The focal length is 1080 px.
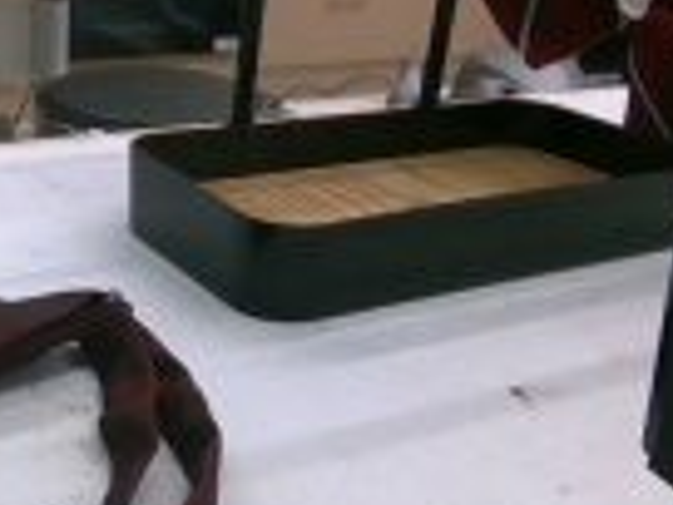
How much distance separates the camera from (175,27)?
2.860m

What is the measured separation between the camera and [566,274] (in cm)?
37.8

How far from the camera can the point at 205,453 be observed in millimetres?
220

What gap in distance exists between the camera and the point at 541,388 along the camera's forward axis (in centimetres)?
29.8

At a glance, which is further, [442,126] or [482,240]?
[442,126]

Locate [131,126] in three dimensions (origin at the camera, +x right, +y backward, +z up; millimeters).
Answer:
(-258, -1320, 158)

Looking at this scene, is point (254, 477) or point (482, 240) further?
point (482, 240)

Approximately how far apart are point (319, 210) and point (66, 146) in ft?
0.433

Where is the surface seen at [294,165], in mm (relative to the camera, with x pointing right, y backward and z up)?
(-18, -417, 33)

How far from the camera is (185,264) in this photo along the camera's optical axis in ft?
1.115

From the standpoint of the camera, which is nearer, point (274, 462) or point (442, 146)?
point (274, 462)

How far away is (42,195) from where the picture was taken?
393 mm

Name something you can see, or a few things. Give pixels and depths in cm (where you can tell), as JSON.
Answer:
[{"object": "black tray", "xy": [418, 210], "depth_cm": 32.7}, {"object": "white table", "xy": [462, 497], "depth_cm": 24.6}, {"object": "dark maroon bow tie", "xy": [7, 457]}]

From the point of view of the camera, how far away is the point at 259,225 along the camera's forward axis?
0.304 m

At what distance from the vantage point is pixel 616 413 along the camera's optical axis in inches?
11.46

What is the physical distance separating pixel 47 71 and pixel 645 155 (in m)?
1.776

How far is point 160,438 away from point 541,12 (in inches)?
10.79

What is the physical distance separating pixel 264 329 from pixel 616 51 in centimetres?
23.8
